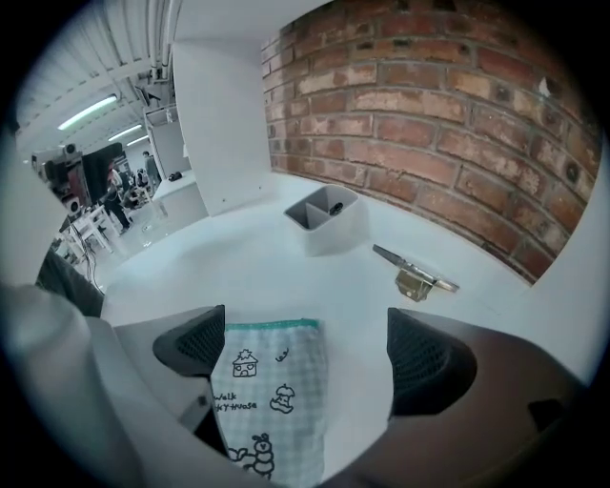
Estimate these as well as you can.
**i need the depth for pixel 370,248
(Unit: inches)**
I'd estimate 10.4 inches.

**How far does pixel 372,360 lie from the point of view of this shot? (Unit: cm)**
Its depth is about 12.4 centimeters.

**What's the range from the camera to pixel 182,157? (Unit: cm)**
Approximately 151.7 centimeters.

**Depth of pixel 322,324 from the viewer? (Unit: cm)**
The camera is 16.3 centimeters from pixel 322,324.

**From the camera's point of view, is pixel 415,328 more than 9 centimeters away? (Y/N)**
N

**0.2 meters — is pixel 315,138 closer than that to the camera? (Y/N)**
N

